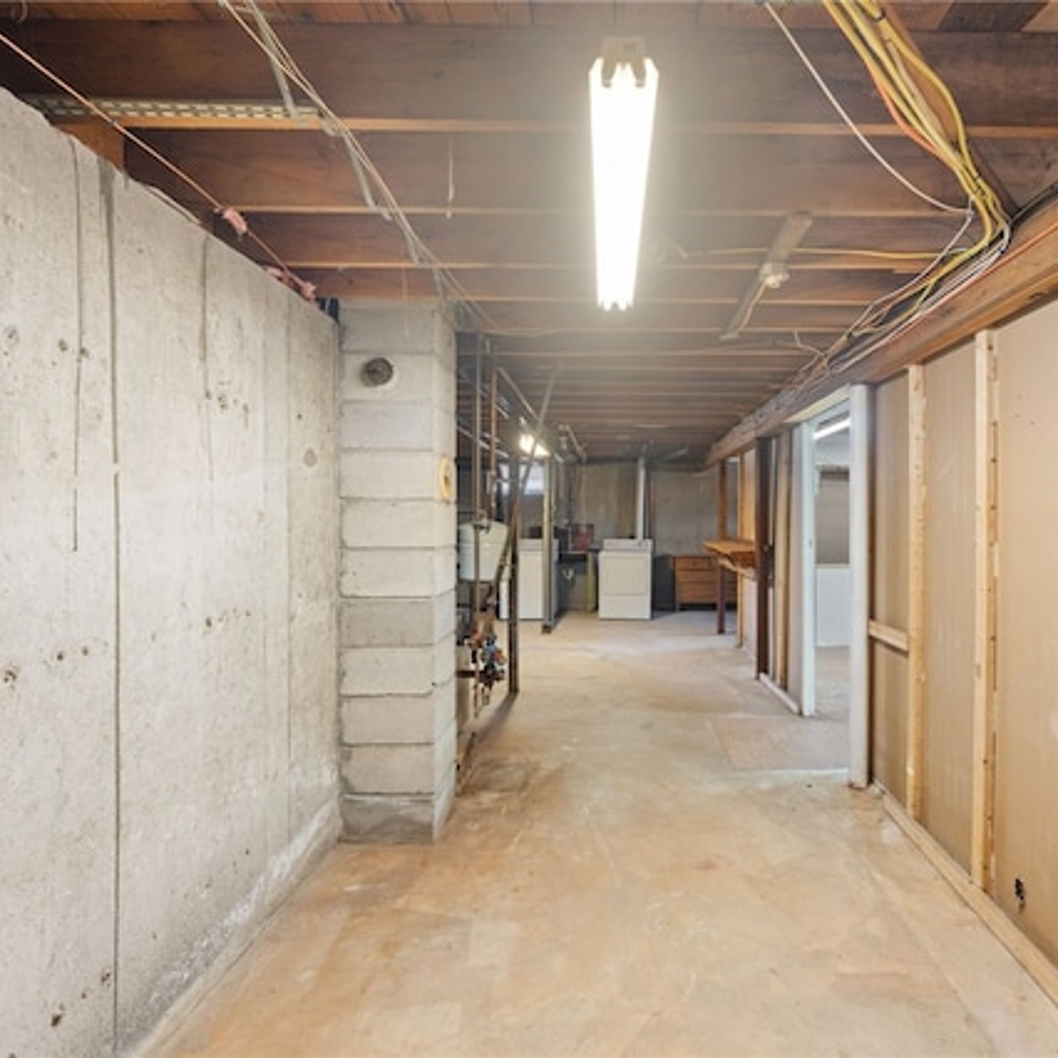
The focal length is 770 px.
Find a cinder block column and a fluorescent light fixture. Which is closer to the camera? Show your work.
Cinder block column: pixel (398, 569), depth ≈ 316.5 cm
Fluorescent light fixture: pixel (619, 162), depth ≈ 175.0 cm
Compare the depths: 175.0 < 316.5
Closer to the camera: fluorescent light fixture
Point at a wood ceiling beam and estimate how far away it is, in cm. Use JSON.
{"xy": [567, 55], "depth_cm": 184.7}
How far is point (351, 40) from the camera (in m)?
1.838
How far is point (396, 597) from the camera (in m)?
3.170
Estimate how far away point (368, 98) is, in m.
1.857
